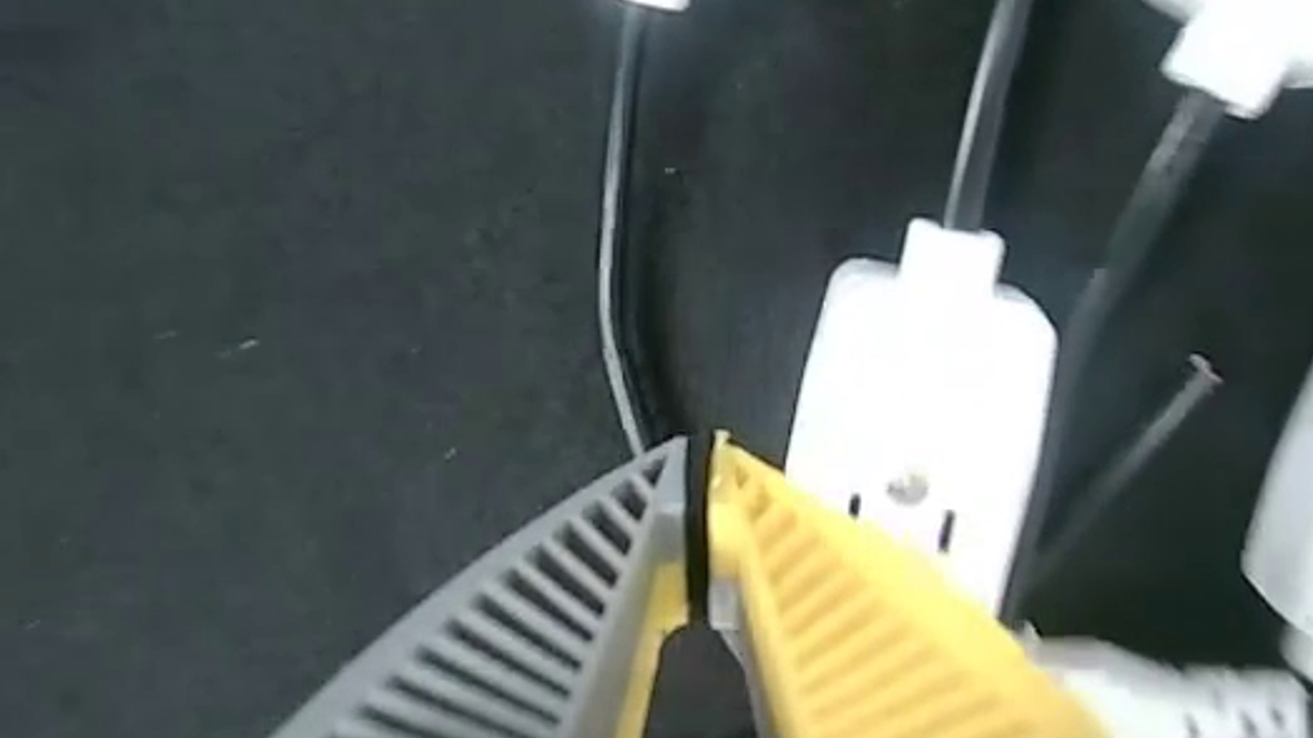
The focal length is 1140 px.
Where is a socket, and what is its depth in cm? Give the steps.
Location: (915, 435)
Edge pixels: (805, 377), (1042, 433)
Size in the image = √((1042 − 805)² + (433 − 377)²) = 244 px
True size ≈ 3.0 cm
Depth = focal length × true size ÷ size in the image = 1140 × 3.0 ÷ 244 = 14.0 cm
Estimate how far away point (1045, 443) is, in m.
0.149
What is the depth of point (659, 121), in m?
0.145
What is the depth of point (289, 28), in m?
0.142
